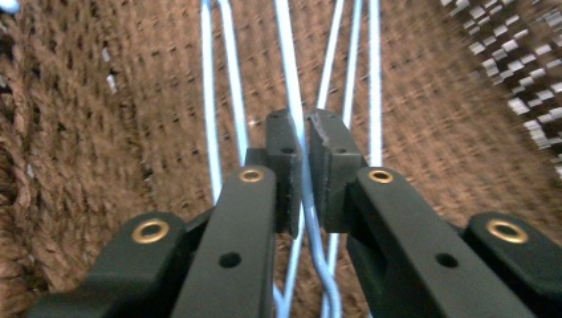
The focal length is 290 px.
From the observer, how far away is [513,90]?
195 mm

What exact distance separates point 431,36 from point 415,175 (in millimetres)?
109

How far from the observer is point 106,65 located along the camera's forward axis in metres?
0.185

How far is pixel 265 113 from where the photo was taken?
7.48 inches

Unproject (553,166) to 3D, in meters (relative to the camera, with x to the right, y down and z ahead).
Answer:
(0.182, 0.005, 0.189)

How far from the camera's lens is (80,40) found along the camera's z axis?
152mm

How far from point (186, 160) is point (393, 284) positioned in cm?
14.6

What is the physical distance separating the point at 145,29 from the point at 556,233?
11.89 inches

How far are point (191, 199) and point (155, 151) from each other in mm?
38

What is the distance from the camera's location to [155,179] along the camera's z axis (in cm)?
17.4

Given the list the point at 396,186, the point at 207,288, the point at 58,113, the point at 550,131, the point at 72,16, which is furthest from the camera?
the point at 550,131

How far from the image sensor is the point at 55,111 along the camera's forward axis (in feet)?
0.322

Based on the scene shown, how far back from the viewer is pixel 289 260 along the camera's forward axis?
0.551 feet

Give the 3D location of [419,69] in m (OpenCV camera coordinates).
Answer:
(0.101, -0.064, 0.205)

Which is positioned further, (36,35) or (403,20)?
(403,20)

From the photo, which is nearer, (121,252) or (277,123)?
(121,252)

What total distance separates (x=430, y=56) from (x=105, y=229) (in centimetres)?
22.6

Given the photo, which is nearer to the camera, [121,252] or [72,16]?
[121,252]

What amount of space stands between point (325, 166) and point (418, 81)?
154mm

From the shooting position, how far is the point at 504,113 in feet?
0.656

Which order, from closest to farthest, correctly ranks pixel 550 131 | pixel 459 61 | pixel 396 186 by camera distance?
1. pixel 396 186
2. pixel 550 131
3. pixel 459 61

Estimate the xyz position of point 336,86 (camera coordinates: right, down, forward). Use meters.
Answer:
(0.039, -0.049, 0.197)

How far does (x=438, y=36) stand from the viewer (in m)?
0.213
